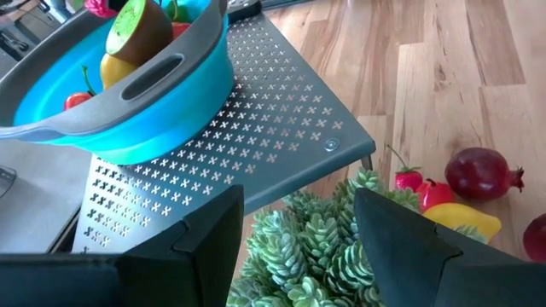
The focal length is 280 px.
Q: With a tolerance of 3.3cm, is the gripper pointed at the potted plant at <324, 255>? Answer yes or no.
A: No
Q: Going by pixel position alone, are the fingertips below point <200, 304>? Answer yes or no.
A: No
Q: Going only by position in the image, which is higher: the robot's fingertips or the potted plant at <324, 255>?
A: The robot's fingertips
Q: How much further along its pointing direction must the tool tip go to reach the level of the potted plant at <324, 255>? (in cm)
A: Around 2.0cm
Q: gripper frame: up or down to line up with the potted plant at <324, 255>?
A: Down
